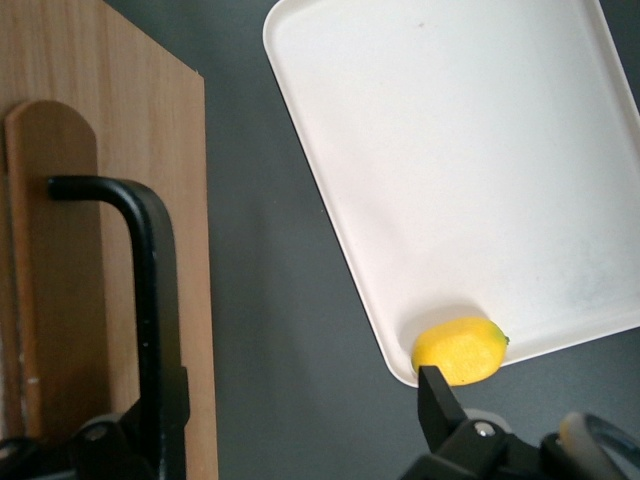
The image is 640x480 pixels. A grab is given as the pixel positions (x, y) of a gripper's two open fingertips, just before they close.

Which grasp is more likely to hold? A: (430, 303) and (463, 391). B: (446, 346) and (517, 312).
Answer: A

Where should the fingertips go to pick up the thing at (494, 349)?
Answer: [[452, 383], [475, 300]]

